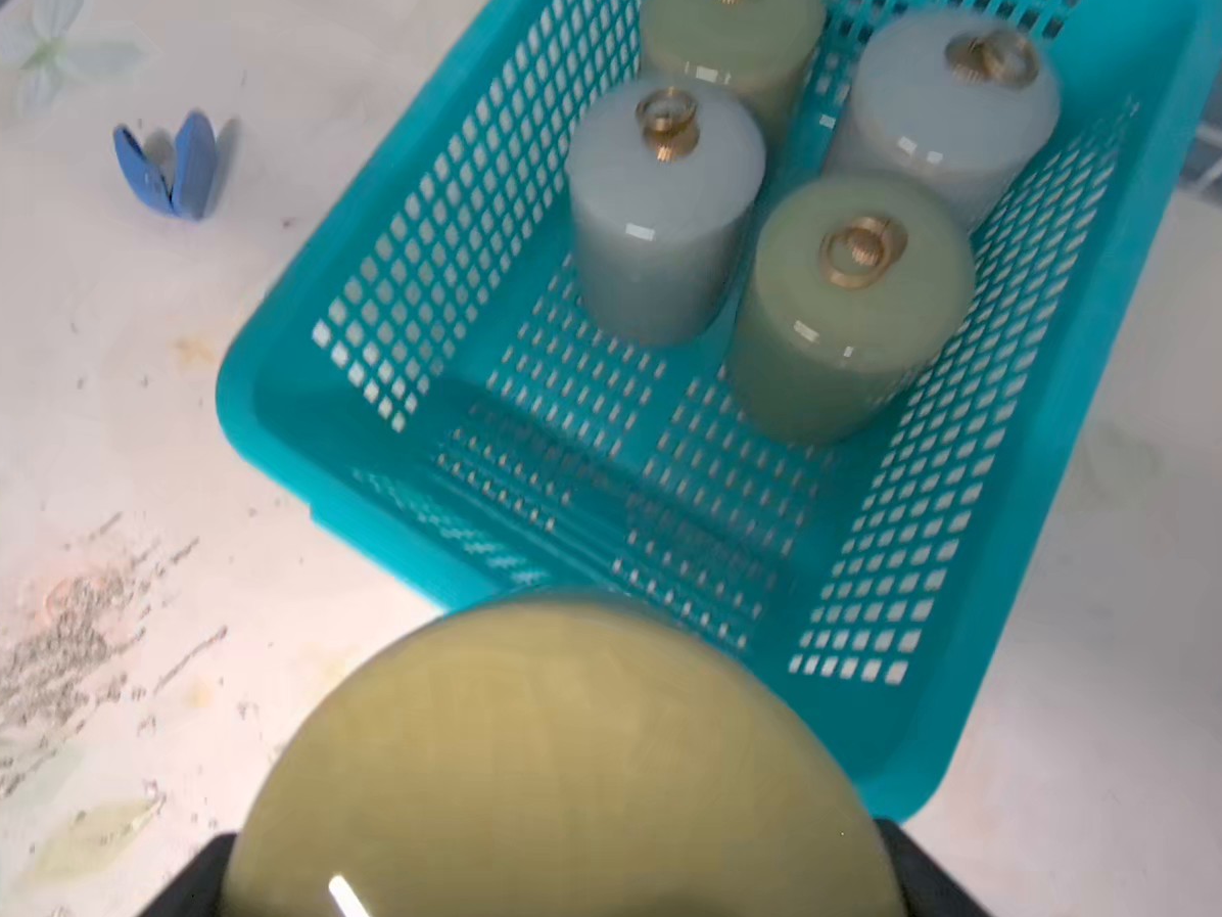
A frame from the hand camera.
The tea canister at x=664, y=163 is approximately 7.3 cm in width.
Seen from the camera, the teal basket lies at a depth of 34.4 cm.
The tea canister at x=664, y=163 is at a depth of 27.7 cm.
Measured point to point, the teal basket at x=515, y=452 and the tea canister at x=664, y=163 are 14.2 cm apart.
